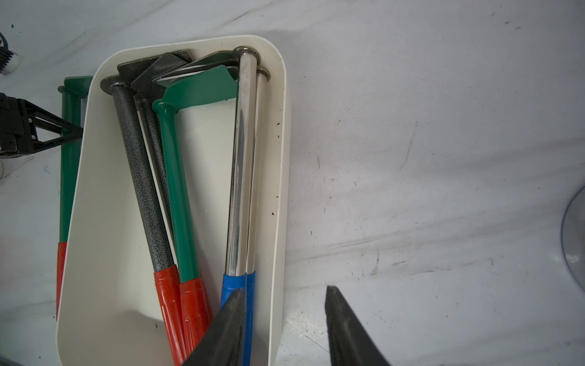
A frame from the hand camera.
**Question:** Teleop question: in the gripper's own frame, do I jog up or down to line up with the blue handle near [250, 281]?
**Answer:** Move the gripper down.

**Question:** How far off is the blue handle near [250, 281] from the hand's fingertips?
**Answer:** I estimate 168 millimetres.

